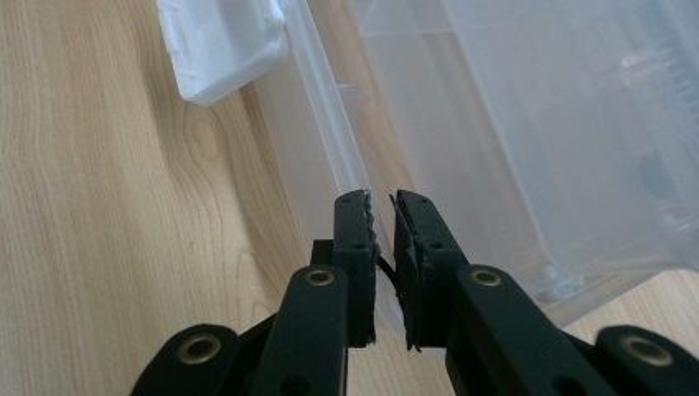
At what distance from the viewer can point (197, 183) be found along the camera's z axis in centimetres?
19.3

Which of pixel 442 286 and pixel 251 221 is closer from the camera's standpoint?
pixel 442 286

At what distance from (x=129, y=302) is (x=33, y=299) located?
3.7 centimetres

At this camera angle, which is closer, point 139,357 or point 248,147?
point 139,357

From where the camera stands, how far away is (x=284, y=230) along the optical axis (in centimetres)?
20.3

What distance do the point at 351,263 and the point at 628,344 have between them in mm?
49

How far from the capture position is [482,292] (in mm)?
66

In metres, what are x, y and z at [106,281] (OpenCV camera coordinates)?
(-0.113, 0.039, 0.166)

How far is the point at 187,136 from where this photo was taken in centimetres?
19.9

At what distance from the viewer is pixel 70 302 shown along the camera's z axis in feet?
0.523

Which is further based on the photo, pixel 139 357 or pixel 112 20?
pixel 112 20

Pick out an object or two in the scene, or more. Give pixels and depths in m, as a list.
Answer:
- latch (223, 40): 0.153 m

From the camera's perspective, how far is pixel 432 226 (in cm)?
8.4

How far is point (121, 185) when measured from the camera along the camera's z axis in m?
0.180

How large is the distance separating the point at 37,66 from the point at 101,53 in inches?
1.16

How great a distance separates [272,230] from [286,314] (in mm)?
143

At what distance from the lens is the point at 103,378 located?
15.5cm

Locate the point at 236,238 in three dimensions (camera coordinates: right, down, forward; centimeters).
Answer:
(-6.0, 2.2, 19.2)
